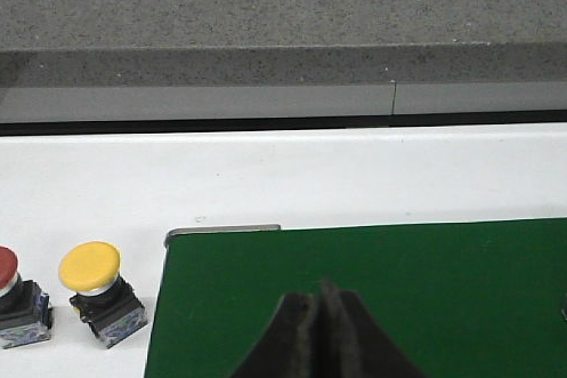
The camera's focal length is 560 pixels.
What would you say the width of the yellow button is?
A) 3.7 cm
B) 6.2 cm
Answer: A) 3.7 cm
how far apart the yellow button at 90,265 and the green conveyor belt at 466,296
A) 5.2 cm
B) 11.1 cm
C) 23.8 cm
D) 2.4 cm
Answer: C) 23.8 cm
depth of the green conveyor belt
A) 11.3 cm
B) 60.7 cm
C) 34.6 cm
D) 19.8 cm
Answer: C) 34.6 cm
